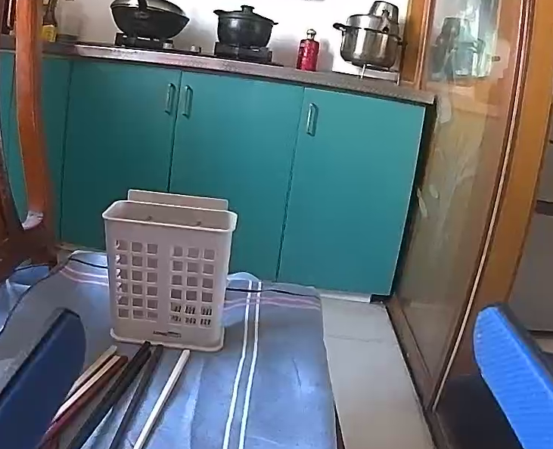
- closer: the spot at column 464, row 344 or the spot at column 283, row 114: spot at column 464, row 344
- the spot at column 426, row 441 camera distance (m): 0.90
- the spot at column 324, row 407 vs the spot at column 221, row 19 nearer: spot at column 324, row 407
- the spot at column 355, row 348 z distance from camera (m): 1.23
